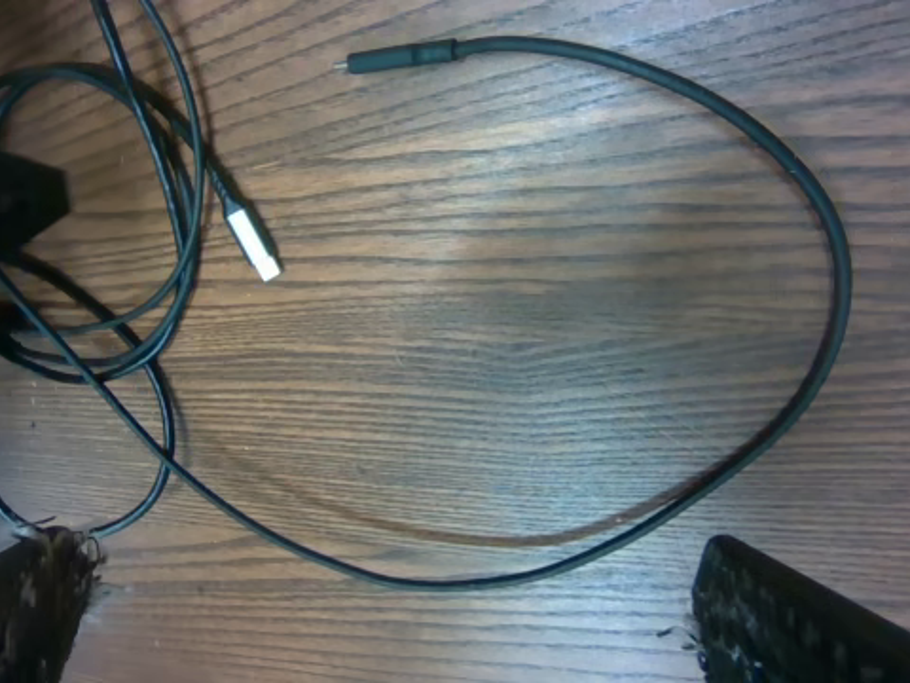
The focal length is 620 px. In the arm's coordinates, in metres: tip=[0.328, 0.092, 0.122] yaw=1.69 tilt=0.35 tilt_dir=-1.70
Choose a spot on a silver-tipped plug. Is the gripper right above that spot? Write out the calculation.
Silver-tipped plug: pixel (249, 241)
Going straight down, the gripper lands at: (531, 320)
Error right in the picture ≈ -0.107 m
Error up in the picture ≈ 0.020 m
Picture right, in the arm's axes = (cos(yaw), sin(yaw)) = (cos(1.69), sin(1.69)) = (-0.119, 0.993)
Picture up, in the arm's axes = (-sin(yaw), cos(yaw)) = (-0.993, -0.119)
Move = error right · picture right + error up · picture up = -0.107 · (-0.119, 0.993) + 0.020 · (-0.993, -0.119) = (-0.007, -0.109) m
New position = tip + move = (0.328, 0.092) + (-0.007, -0.109) = (0.321, -0.017) m
Length of the move = √((-0.007)² + (-0.109)²) = 0.109 m
Lined up (within 0.02 m)? 0.109 ≥ 0.02, so no
